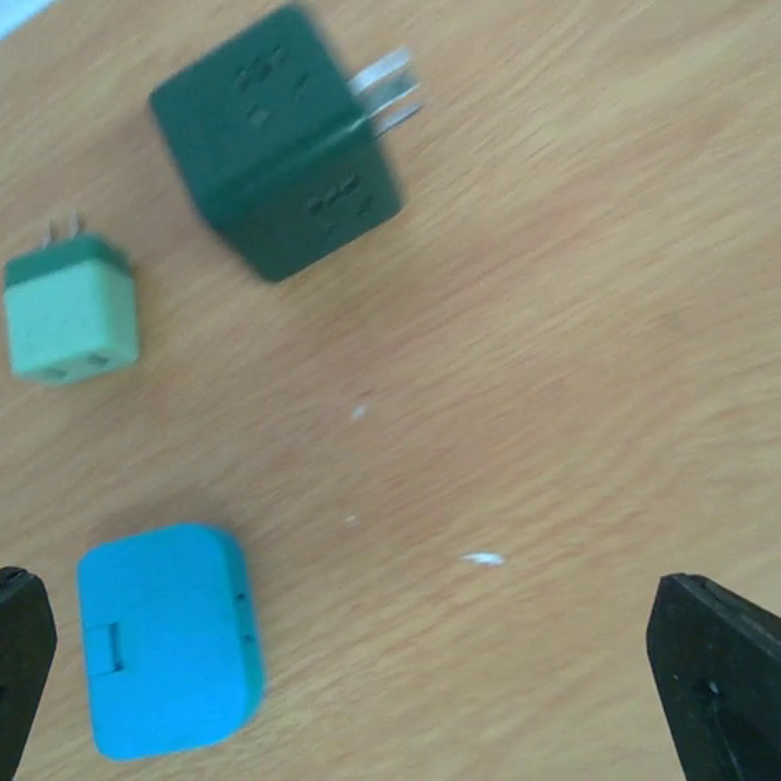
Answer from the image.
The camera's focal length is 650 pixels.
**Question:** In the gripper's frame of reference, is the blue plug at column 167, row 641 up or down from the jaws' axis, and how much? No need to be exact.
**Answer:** From the hand camera's perspective, the blue plug at column 167, row 641 is offset from the gripper centerline by 8 cm down.

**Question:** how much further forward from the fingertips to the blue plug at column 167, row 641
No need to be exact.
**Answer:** Depth-wise, along the approach, the blue plug at column 167, row 641 lies in front of the fingers by 7 cm.

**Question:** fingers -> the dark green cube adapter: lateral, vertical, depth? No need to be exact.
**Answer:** The gripper-frame move from the fingertips to the dark green cube adapter is 2 cm to the left, 5 cm up and 12 cm forward.

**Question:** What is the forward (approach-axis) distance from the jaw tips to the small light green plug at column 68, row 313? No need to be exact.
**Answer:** The approach depth from the fingertips to the small light green plug at column 68, row 313 is about 14 cm.

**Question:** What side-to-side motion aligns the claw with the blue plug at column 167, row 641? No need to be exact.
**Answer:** The horizontal offset in the image from the tool tip to the blue plug at column 167, row 641 is 6 cm to the left.

